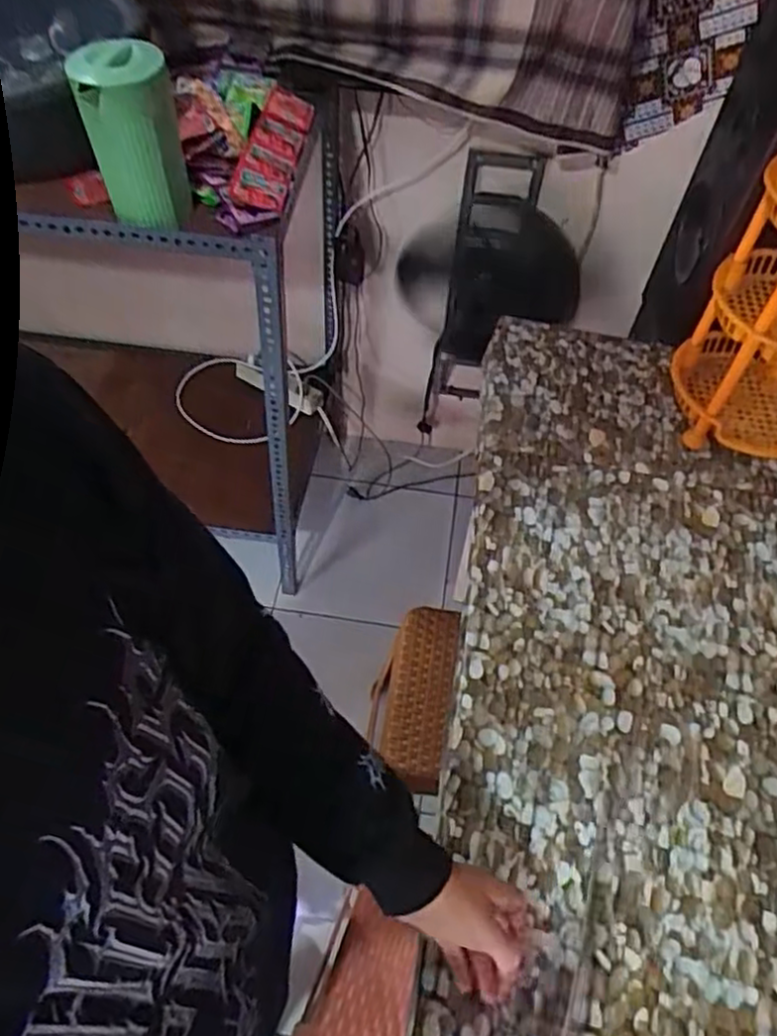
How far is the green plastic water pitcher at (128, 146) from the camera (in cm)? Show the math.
Edge pixels: (107, 40), (166, 231)
Real size ≈ 24.4 cm
Apparent size = √((166 − 107)² + (231 − 40)²) = 200 px
Focal length ≈ 710 px
Distance = focal length × real size ÷ apparent size = 710 × 24.4 ÷ 200 = 86.6 cm
